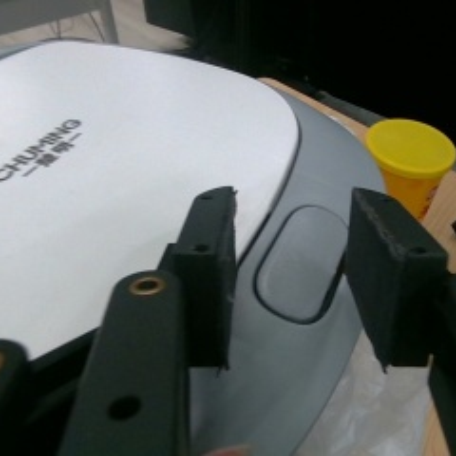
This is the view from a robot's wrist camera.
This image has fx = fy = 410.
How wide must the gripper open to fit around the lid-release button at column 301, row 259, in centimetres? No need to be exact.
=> 2 centimetres
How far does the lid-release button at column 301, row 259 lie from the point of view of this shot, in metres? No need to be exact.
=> 0.12 metres
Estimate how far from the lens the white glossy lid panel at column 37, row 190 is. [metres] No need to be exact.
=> 0.13 metres
